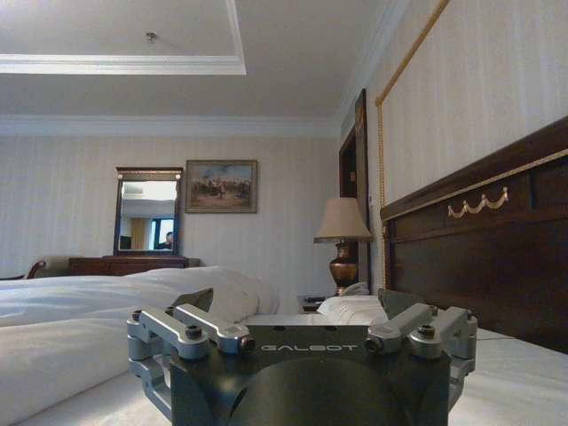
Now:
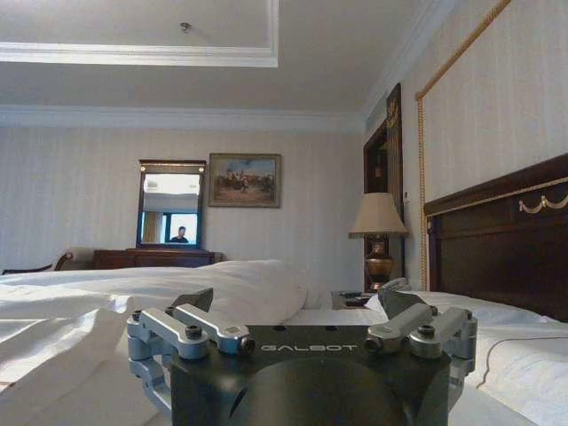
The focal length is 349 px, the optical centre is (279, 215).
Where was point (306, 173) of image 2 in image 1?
[282, 178]
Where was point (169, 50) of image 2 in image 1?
[138, 59]
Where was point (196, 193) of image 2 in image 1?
[173, 199]
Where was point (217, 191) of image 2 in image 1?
[194, 197]
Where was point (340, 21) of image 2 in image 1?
[301, 29]
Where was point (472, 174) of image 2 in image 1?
[418, 179]
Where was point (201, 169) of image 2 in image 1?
[177, 176]
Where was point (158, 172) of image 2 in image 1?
[135, 179]
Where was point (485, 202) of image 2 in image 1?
[425, 207]
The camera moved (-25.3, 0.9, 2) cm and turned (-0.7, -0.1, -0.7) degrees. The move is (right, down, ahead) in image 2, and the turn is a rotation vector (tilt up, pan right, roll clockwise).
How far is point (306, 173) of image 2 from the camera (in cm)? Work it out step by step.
In image 1: (282, 178)
Lens distortion: small
Without the rotation = (282, 178) rotated by (0.7, 0.1, 0.7) degrees = (283, 174)
Shift in x = 283 - 306 = -23 px
Pixels from centre = 283 - 279 = 4 px
Depth = (focal length * move right - pixels from centre * move ahead) / shift = (349 * (-25.3) - 4 * 2) / (-23) = (-8829.7 - 8) / (-23) = -8837.7 / (-23) = 384.2 cm
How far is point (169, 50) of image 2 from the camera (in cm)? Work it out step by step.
In image 1: (138, 59)
Lens distortion: small
Without the rotation = (138, 59) rotated by (0.7, 0.1, 0.7) degrees = (140, 52)
Shift in x = 140 - 169 = -29 px
Pixels from centre = 140 - 279 = -139 px
Depth = (focal length * move right - pixels from centre * move ahead) / shift = (349 * (-25.3) - (-139) * 2) / (-29) = (-8829.7 - (-278)) / (-29) = -8551.7 / (-29) = 294.9 cm
